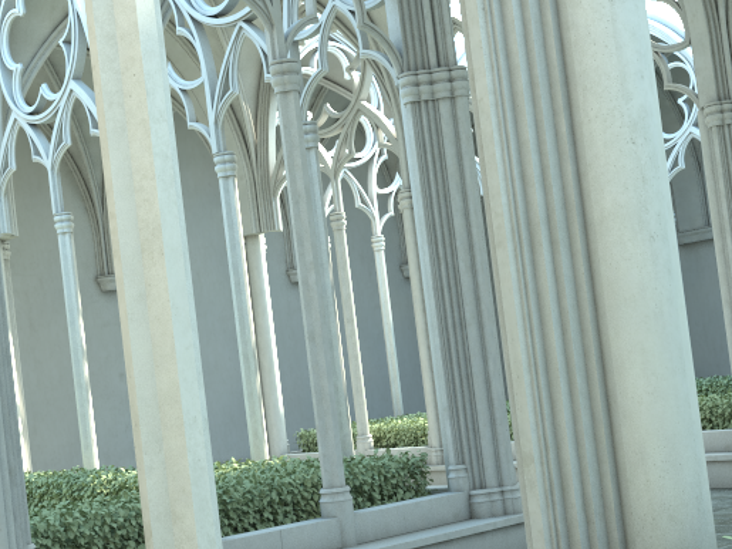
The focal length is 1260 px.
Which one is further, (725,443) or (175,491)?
(725,443)

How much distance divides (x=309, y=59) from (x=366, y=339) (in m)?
6.84

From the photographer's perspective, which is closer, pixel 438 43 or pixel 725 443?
pixel 438 43

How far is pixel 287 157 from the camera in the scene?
960 cm

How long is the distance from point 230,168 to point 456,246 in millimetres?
3279

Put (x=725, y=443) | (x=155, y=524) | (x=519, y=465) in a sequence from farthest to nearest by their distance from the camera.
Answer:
1. (x=725, y=443)
2. (x=519, y=465)
3. (x=155, y=524)

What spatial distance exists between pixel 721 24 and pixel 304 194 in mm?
6412

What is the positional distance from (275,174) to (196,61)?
2081 mm

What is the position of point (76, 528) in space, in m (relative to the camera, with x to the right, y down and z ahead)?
(-1.94, 1.70, 8.24)

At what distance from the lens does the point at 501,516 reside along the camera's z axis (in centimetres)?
1023

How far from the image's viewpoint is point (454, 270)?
34.6ft

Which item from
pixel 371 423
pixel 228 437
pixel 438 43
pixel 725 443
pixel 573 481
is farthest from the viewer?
pixel 228 437

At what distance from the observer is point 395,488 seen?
1059 centimetres

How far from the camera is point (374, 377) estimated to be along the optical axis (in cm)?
2741

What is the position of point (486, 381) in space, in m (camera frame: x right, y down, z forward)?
(0.99, 0.89, 10.47)

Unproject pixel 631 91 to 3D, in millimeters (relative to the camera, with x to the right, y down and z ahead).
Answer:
(803, -553, 3976)

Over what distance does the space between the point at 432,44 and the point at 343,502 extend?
3.92 meters

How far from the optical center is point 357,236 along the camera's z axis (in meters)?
27.7

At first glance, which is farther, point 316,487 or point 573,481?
point 316,487

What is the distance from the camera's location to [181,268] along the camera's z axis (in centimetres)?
301

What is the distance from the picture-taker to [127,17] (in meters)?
3.04

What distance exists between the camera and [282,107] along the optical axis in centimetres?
964

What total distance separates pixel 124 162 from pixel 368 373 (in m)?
24.4
